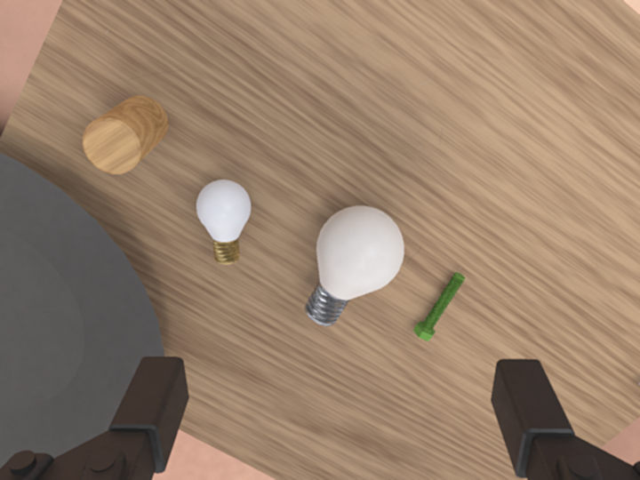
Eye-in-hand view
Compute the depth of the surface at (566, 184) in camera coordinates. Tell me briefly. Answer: Roughly 10.2 in.
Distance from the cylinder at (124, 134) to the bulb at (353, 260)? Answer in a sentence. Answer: That's roughly 4.0 in.
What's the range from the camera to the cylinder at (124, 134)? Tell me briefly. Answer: Looks like 8.5 in.
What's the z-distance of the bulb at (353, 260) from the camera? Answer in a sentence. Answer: The depth is 9.4 in.
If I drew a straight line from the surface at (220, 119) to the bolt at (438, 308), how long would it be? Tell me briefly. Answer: 5.4 in
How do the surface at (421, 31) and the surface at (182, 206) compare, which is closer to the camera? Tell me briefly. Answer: The surface at (421, 31), by the look of it.
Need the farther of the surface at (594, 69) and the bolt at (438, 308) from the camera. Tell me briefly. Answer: Farther: the bolt at (438, 308)
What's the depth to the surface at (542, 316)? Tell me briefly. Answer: About 11.4 in from the camera.
